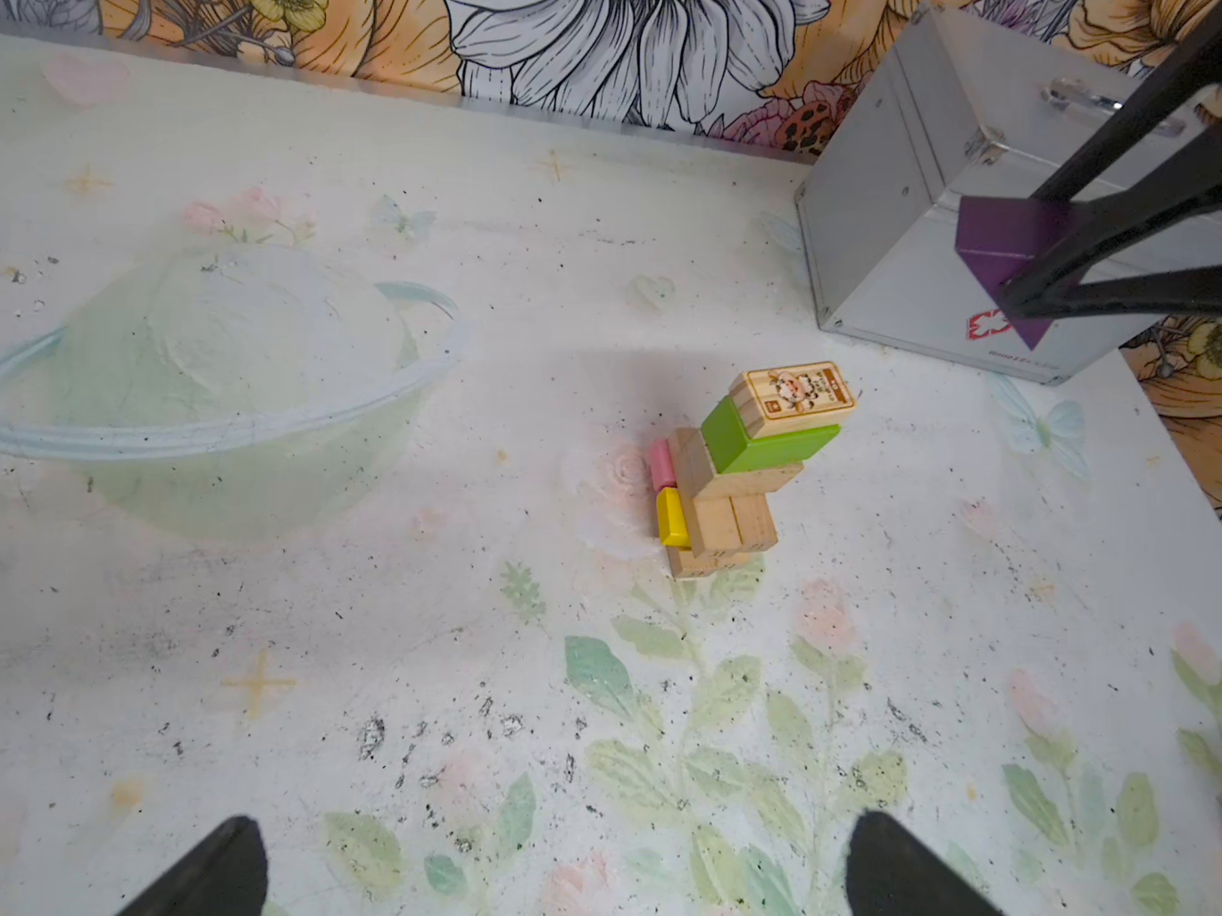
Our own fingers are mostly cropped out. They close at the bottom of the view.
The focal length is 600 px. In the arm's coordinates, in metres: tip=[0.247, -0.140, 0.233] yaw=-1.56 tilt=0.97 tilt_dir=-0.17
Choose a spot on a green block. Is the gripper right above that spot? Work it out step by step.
Green block: pixel (739, 453)
Spot straight below the gripper: (436, 854)
Offset right in the image ≈ 0.129 m
Offset up in the image ≈ 0.166 m
Image right, in the arm's axes = (cos(yaw), sin(yaw)) = (cos(-1.56), sin(-1.56)) = (0.011, -1.000)
Image up, in the arm's axes = (-sin(yaw), cos(yaw)) = (1.000, 0.011)
Move = offset right × image right + offset up × image up = 0.129 × (0.011, -1.000) + 0.166 × (1.000, 0.011) = (0.167, -0.127) m
Target = tip + move = (0.247, -0.140) + (0.167, -0.127) = (0.414, -0.267) m
Distance to move = √(0.167² + (-0.127)²) = 0.210 m
Lined up (within 0.02 m)? 0.210 ≥ 0.02, so no
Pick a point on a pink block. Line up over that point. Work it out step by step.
Pink block: pixel (662, 465)
Spot straight below the gripper: (436, 854)
Offset right in the image ≈ 0.117 m
Offset up in the image ≈ 0.197 m
Image right, in the arm's axes = (cos(yaw), sin(yaw)) = (cos(-1.56), sin(-1.56)) = (0.011, -1.000)
Image up, in the arm's axes = (-sin(yaw), cos(yaw)) = (1.000, 0.011)
Move = offset right × image right + offset up × image up = 0.117 × (0.011, -1.000) + 0.197 × (1.000, 0.011) = (0.198, -0.115) m
Target = tip + move = (0.247, -0.140) + (0.198, -0.115) = (0.445, -0.255) m
Distance to move = √(0.198² + (-0.115)²) = 0.229 m
Lined up before moving (within 0.02 m)? 0.229 ≥ 0.02, so no
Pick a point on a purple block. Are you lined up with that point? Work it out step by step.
Purple block: pixel (1007, 230)
Spot straight below the gripper: (436, 854)
Offset right in the image ≈ 0.166 m
Offset up in the image ≈ 0.180 m
Image right, in the arm's axes = (cos(yaw), sin(yaw)) = (cos(-1.56), sin(-1.56)) = (0.011, -1.000)
Image up, in the arm's axes = (-sin(yaw), cos(yaw)) = (1.000, 0.011)
Move = offset right × image right + offset up × image up = 0.166 × (0.011, -1.000) + 0.180 × (1.000, 0.011) = (0.182, -0.164) m
Target = tip + move = (0.247, -0.140) + (0.182, -0.164) = (0.429, -0.304) m
Distance to move = √(0.182² + (-0.164)²) = 0.245 m
Lined up (within 0.02 m)? 0.245 ≥ 0.02, so no
